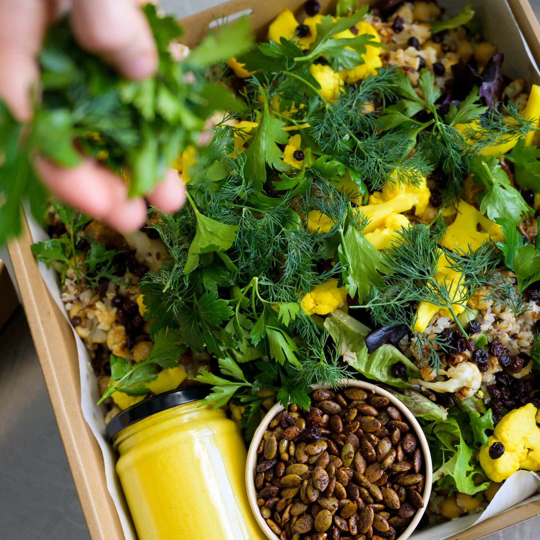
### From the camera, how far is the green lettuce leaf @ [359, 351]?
44.9 centimetres.

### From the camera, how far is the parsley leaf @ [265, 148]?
43.3 centimetres.

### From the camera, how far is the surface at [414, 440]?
43.4 centimetres.

